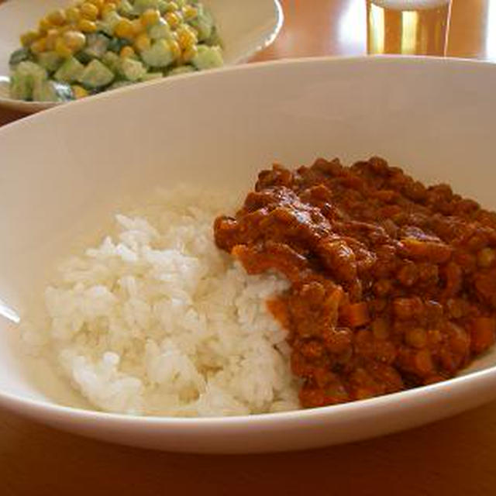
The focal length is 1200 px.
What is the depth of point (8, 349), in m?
0.43
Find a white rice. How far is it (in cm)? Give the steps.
Location: (167, 320)
Opposite edges: (60, 269), (295, 385)
Size in the image = sqrt((295 - 60)**2 + (385 - 269)**2) = 262 px
Real size ~ 9.5 cm
Depth = focal length * real size / size in the image = 1200 * 9.5 / 262 = 43.5 cm
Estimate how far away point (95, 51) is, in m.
0.61
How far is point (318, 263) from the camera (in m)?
0.42
